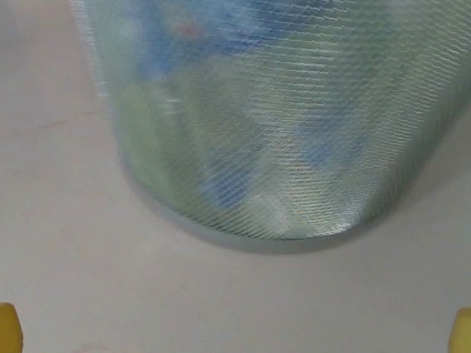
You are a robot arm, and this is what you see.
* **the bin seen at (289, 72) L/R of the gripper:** right
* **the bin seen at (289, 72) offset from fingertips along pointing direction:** 7.8 centimeters
